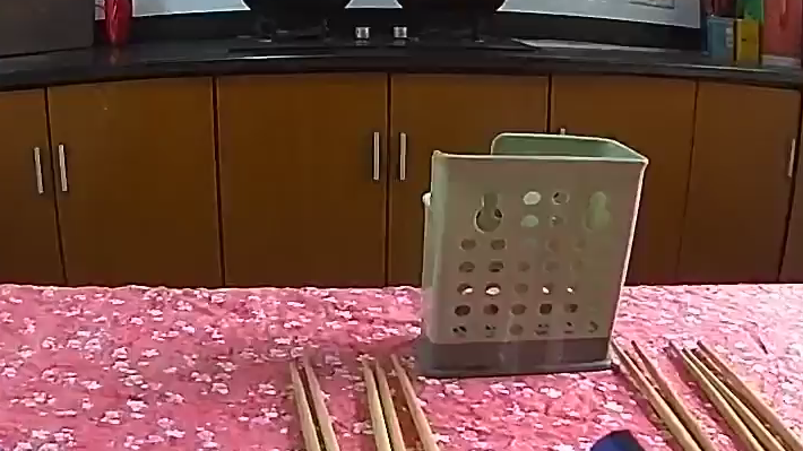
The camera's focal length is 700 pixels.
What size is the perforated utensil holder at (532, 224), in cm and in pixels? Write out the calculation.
Physical size ≈ 15.5 cm
Edges: (524, 372), (538, 134)
Apparent size = √((538 - 524)² + (372 - 134)²) = 238 px
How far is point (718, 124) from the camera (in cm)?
152.5
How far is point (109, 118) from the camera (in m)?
1.477
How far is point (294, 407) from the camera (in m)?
0.399
